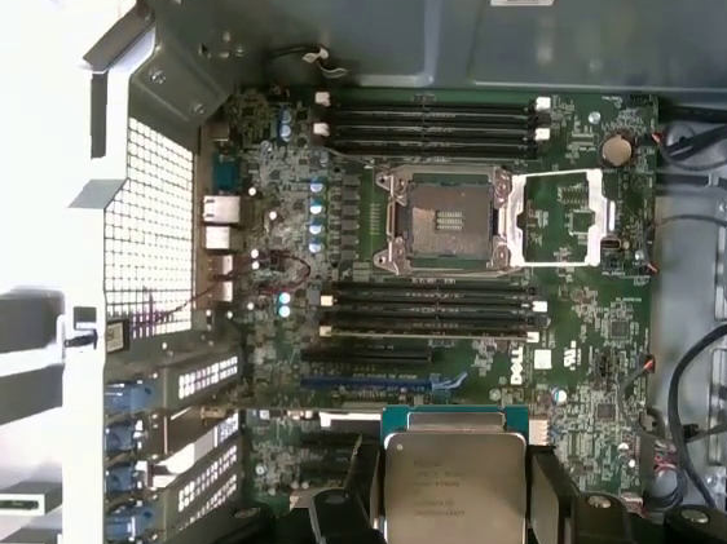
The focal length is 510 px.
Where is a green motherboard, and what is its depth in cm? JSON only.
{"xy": [444, 242], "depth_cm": 35.5}
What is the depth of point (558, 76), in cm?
33.4
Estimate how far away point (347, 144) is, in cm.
35.3
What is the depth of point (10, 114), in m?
0.38
